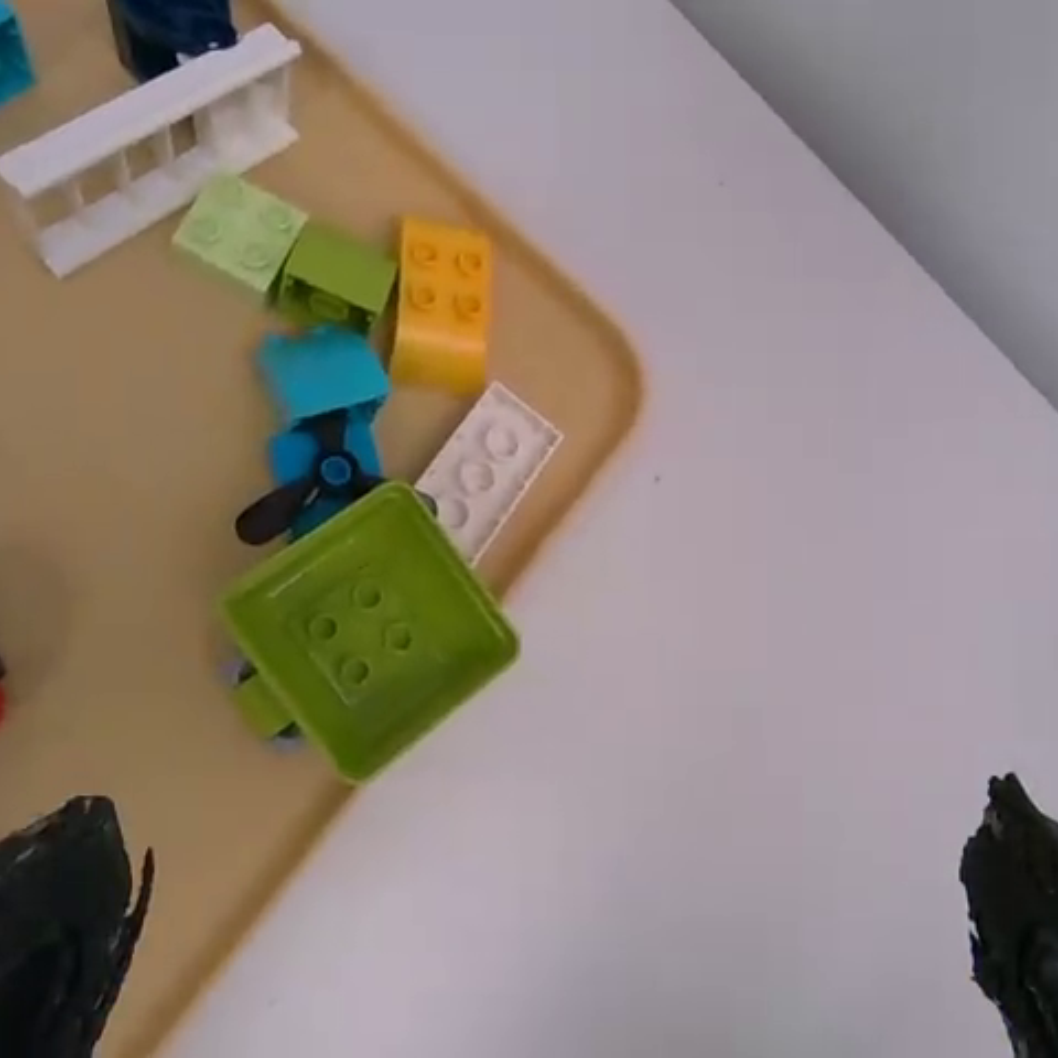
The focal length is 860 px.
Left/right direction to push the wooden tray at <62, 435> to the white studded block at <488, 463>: right.
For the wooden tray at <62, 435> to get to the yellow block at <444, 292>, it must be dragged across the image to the right.
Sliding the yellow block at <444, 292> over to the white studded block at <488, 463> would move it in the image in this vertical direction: down.
